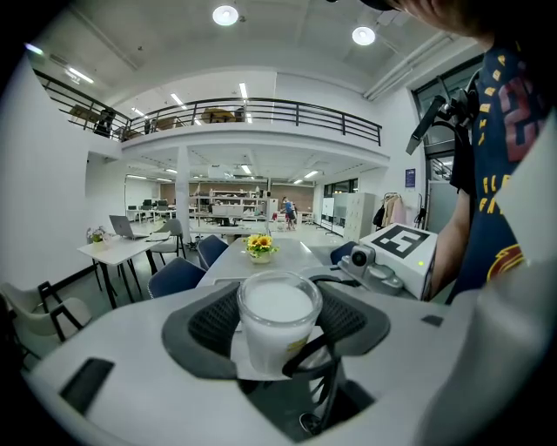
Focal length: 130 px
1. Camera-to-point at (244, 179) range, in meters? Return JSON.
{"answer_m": 2.87}
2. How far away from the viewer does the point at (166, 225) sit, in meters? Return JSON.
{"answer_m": 1.72}
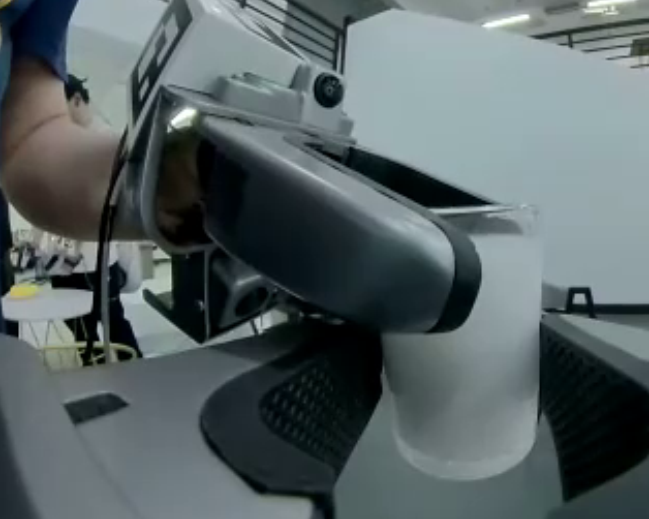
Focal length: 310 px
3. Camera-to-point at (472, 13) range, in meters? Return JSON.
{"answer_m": 5.40}
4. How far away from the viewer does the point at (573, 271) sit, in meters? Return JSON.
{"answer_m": 2.36}
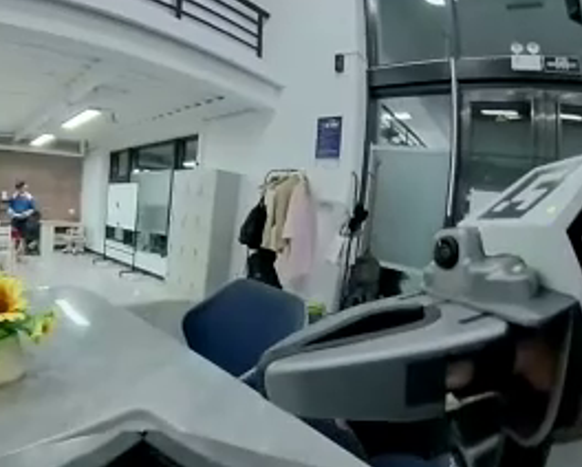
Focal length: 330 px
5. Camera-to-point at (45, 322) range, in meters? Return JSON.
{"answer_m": 0.40}
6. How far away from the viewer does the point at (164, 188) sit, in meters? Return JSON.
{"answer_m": 5.34}
